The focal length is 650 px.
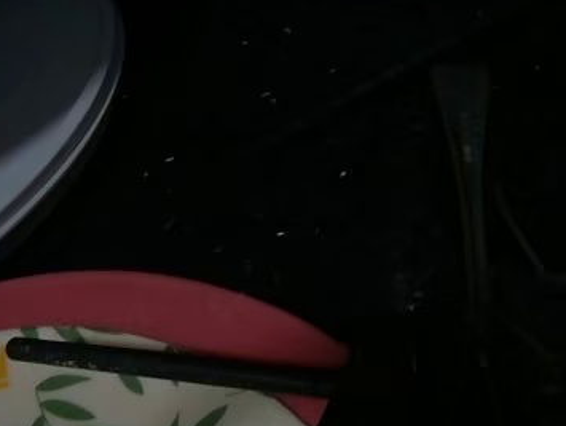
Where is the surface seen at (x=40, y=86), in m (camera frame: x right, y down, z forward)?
(-0.077, -0.040, 0.216)

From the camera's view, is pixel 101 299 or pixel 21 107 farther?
pixel 21 107

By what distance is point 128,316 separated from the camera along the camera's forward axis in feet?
0.487

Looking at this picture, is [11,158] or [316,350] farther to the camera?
[11,158]

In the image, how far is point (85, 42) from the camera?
0.739ft

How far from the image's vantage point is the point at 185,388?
0.138 metres

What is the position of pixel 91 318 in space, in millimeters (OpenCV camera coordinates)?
(-44, 24, 151)

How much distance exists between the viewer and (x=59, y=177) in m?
0.195

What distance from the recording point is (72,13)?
0.778ft

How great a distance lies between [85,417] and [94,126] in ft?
0.317

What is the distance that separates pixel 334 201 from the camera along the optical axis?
7.11 inches

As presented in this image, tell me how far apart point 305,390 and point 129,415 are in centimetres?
4.0

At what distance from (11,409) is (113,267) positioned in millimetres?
46

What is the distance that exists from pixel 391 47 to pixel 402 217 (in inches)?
3.13

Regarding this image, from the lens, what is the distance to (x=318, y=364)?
0.430 feet

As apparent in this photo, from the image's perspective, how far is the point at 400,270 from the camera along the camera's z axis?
0.160m

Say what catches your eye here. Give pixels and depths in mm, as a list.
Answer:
- black chopstick [172, 366]: 139 mm

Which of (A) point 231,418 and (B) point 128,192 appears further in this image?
(B) point 128,192
